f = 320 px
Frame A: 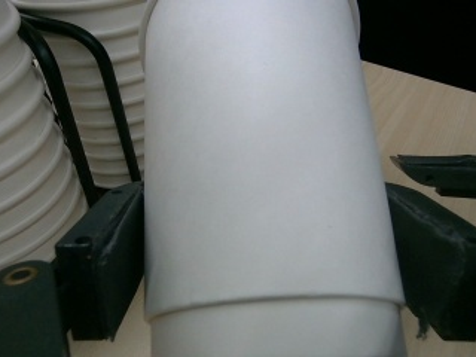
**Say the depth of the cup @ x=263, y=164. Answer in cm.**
Around 6.8 centimetres.

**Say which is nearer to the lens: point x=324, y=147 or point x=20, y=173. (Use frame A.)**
Point x=324, y=147.

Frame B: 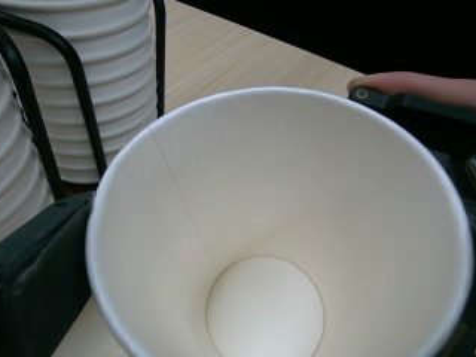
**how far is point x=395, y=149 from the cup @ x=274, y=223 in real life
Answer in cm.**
Around 5.5 centimetres.

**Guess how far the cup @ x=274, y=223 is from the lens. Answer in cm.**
Around 12.0 centimetres.

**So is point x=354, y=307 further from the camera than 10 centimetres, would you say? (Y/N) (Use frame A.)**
N.

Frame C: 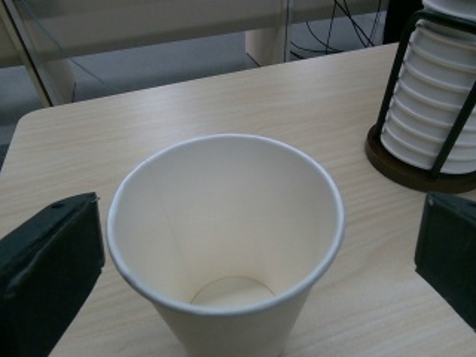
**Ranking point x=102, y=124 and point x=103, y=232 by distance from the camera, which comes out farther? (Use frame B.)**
Point x=102, y=124.

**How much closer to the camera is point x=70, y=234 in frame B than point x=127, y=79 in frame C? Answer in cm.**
174.2 centimetres.

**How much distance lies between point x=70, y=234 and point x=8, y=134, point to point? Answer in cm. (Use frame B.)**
Around 9.5 centimetres.

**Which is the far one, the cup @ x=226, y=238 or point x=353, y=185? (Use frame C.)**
Point x=353, y=185.

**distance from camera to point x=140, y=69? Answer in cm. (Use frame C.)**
Around 194.6 centimetres.

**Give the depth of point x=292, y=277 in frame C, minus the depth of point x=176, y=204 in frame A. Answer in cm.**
9.7 centimetres.

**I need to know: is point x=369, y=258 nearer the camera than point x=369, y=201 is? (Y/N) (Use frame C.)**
Y.

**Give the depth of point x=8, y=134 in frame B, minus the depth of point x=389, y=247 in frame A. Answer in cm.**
6.0 centimetres.

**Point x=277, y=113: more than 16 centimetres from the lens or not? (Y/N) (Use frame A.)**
N.

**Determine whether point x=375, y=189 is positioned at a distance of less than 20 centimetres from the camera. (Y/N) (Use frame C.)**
N.

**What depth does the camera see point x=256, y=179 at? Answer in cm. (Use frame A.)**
Around 6.7 centimetres.

